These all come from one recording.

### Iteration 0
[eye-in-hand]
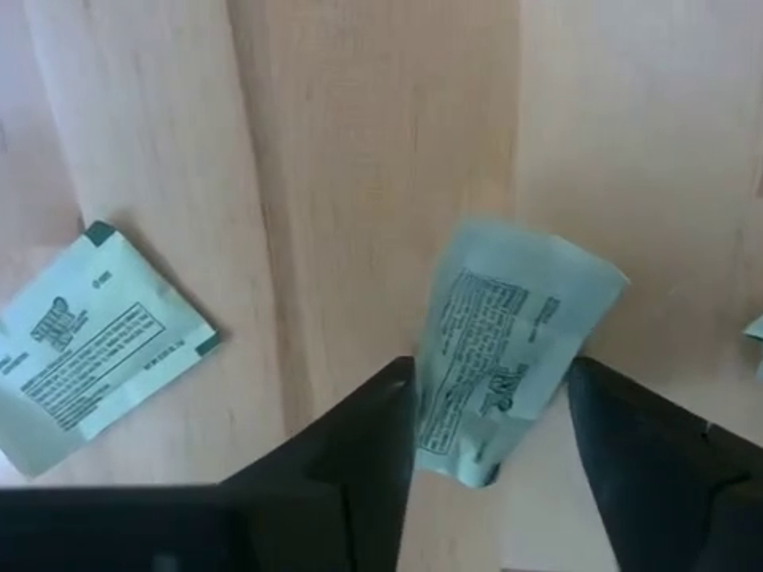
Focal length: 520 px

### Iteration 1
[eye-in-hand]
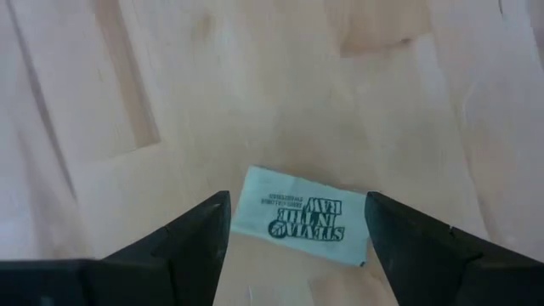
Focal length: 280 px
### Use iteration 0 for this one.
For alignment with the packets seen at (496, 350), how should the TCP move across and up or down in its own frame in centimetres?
0.1 centimetres left and 0.8 centimetres up, roughly.

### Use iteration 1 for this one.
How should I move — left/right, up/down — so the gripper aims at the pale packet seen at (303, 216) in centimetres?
About 0.2 centimetres right and 1.1 centimetres down.

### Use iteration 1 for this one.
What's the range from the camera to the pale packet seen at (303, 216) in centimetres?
Depth: 12.0 centimetres.

